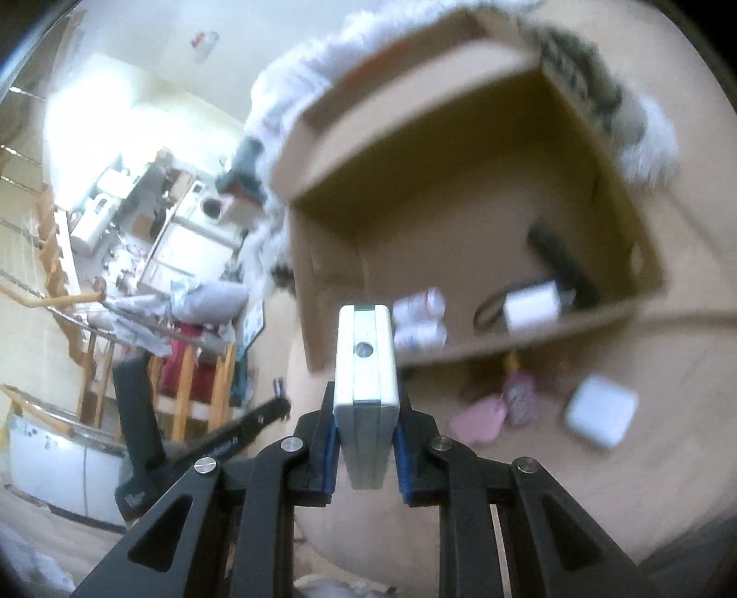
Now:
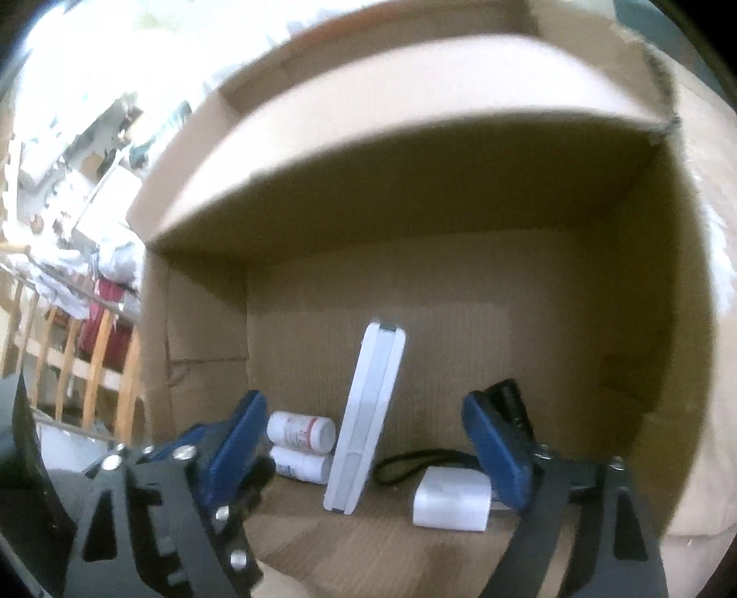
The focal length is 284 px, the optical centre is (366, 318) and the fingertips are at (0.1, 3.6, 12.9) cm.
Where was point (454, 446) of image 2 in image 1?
[522, 284]
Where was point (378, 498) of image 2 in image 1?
[483, 336]
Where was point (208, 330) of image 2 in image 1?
[337, 259]
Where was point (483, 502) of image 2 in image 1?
[552, 293]
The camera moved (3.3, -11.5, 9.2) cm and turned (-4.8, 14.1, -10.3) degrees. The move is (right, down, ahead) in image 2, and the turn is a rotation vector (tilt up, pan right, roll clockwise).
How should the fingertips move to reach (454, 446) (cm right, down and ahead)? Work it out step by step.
Same point in image 1: (522, 284)
Lens distortion: too large to triangulate
Depth ~ 16.7 cm
Right of the camera ~ 5.8 cm
Down from the camera ~ 8.4 cm
Offset = (right, down, depth) - fingertips = (5.8, 8.4, 16.7) - (0.1, 3.6, 12.9) = (5.7, 4.8, 3.8) cm
If I closed now, would that point be between the fingertips? no
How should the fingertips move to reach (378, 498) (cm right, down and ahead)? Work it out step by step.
Same point in image 1: (483, 336)
Lens distortion: too large to triangulate
Depth ~ 16.3 cm
Right of the camera ~ 0.8 cm
Down from the camera ~ 12.1 cm
Offset = (right, down, depth) - fingertips = (0.8, 12.1, 16.3) - (0.1, 3.6, 12.9) = (0.7, 8.5, 3.4) cm
If I closed now, would that point be between the fingertips? no
